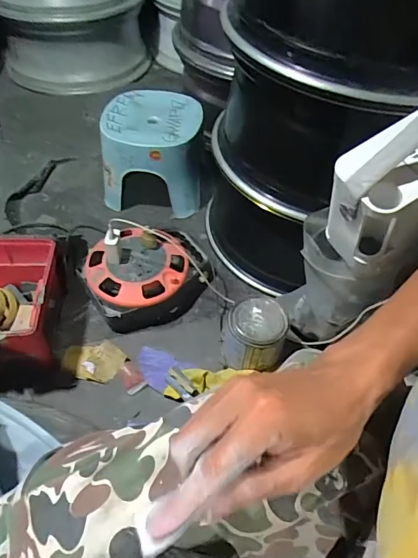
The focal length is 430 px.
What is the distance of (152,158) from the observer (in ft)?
3.105

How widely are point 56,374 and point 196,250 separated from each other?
387mm

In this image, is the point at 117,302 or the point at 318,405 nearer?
the point at 318,405

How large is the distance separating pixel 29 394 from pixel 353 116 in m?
0.706

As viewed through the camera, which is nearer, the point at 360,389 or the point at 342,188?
the point at 360,389

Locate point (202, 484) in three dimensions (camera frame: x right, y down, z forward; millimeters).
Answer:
(-3, 116, 242)

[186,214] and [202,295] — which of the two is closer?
[202,295]

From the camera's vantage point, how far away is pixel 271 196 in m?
0.765

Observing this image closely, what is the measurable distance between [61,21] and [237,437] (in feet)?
4.661

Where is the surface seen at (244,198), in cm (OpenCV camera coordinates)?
(6.6, -14.8, 78.0)

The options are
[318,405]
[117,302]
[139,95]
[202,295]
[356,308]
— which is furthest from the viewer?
[139,95]

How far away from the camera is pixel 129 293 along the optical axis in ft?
2.654

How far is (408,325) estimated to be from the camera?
0.320 meters

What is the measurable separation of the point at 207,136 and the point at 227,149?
1.514ft

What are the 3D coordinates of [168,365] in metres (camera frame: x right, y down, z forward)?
(-0.076, 0.163, 0.804)

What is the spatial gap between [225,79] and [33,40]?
2.256 ft

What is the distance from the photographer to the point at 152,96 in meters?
1.044

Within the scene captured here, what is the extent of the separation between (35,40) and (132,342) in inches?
43.23

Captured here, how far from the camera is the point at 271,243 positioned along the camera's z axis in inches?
32.85

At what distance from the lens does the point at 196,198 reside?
1038 mm

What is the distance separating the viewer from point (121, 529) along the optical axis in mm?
289

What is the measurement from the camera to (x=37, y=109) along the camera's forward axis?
1.326 m

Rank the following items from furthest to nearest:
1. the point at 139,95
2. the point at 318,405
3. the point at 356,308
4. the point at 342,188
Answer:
the point at 139,95
the point at 356,308
the point at 342,188
the point at 318,405
